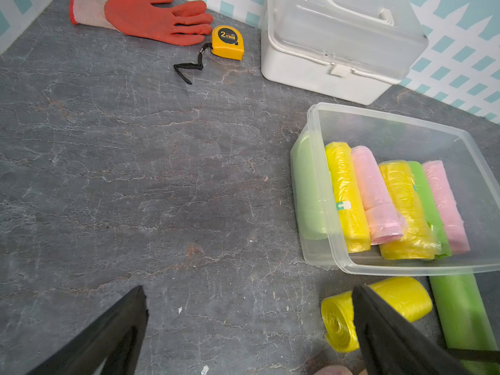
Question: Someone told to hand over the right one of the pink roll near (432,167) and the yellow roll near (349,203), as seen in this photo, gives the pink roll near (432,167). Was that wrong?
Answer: No.

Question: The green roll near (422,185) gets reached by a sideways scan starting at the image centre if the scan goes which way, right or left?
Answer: Right.

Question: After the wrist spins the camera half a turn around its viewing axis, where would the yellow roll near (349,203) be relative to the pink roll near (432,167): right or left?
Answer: Right.

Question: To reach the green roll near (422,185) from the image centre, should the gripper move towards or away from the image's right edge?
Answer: Towards.

